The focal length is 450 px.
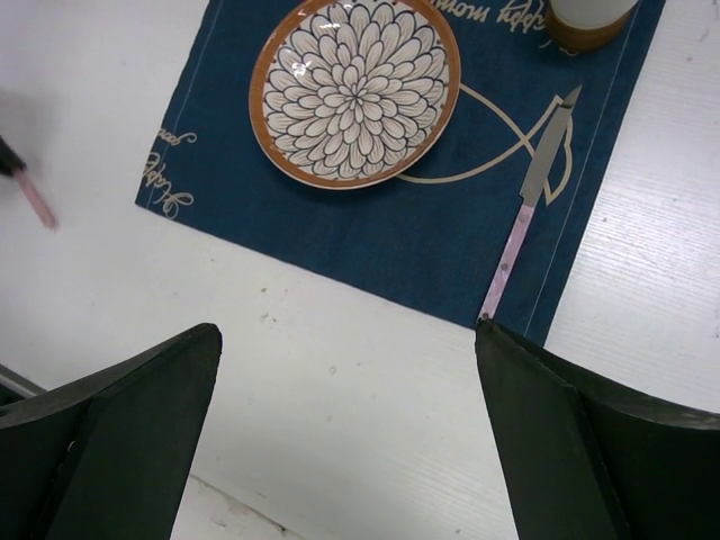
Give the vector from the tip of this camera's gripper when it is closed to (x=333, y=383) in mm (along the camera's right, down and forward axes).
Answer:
(-22, 86, 277)

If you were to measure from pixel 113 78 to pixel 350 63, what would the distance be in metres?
0.306

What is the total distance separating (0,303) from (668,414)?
0.691 m

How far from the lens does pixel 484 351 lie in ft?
0.456

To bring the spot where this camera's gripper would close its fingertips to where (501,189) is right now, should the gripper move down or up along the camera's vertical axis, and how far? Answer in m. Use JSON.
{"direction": "up", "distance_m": 0.095}

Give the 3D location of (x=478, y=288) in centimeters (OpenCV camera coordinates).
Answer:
(10.4, 1.4, 39.7)

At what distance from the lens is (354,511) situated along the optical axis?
410 mm

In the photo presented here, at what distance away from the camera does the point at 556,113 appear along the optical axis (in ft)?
1.295

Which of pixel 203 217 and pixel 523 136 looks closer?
pixel 523 136

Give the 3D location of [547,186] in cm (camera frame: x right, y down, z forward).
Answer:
(16.3, -7.7, 39.0)

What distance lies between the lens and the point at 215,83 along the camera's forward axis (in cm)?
49.3

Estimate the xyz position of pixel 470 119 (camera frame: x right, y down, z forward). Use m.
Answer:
(0.102, -0.143, 0.414)

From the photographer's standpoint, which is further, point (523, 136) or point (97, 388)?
point (523, 136)

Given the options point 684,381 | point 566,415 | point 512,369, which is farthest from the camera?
point 684,381

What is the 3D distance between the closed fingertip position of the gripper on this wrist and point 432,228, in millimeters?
280

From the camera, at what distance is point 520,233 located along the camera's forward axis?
391 mm

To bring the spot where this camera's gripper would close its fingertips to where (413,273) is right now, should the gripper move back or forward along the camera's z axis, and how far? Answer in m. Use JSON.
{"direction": "forward", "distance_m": 0.265}

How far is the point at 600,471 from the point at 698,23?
0.461 meters

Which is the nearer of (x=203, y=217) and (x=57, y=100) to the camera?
(x=203, y=217)

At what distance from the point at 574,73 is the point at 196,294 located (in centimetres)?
42.7

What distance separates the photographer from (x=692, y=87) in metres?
0.370

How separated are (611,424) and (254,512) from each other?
44.7 centimetres

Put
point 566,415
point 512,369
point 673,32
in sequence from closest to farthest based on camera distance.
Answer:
point 566,415, point 512,369, point 673,32

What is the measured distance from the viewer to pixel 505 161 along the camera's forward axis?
1.317ft

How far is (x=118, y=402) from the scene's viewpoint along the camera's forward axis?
8.8 centimetres

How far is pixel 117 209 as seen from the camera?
0.514m

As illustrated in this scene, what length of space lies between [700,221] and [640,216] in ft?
0.144
